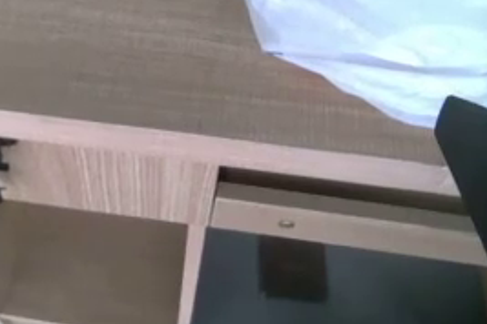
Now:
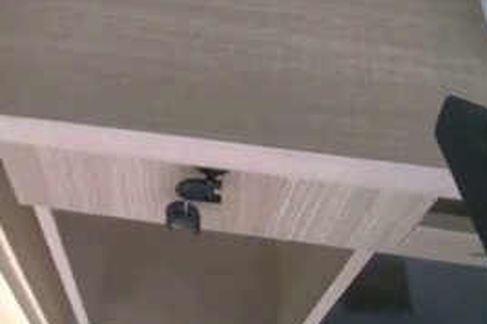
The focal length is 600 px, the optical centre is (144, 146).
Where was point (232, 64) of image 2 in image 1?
[10, 35]
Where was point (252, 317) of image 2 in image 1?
[155, 301]
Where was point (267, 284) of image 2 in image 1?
[172, 270]
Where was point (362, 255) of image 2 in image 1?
[196, 231]
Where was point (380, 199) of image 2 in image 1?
[167, 167]
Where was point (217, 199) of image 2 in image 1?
[4, 167]
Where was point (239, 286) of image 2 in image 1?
[145, 271]
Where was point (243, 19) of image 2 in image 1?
out of view
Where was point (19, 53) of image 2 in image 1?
out of view
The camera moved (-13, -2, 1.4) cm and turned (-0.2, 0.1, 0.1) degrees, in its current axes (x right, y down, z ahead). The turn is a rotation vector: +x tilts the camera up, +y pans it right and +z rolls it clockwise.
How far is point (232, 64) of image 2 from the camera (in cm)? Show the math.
Match in image 1: (10, 35)
Lens distortion: small
With the camera's turn undone = (10, 35) rotated by (0.2, -0.1, -0.1) degrees = (9, 33)
Shift in x = 9 − 232 = -223 px
Pixels from centre = 9 − 144 = -135 px
Depth = (focal length × move right − pixels from centre × move ahead) / shift = (600 × (-13) − (-135) × 1.4) / (-223) = (-7800 − (-189)) / (-223) = -7611 / (-223) = 34.1 cm
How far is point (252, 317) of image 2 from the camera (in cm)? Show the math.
Match in image 1: (155, 301)
Lens distortion: small
With the camera's turn undone = (155, 301) rotated by (0.2, -0.1, -0.1) degrees = (154, 299)
Shift in x = 154 − 252 = -98 px
Pixels from centre = 154 − 144 = 10 px
Depth = (focal length × move right − pixels from centre × move ahead) / shift = (600 × (-13) − 10 × 1.4) / (-98) = (-7800 − 14) / (-98) = -7814 / (-98) = 79.7 cm
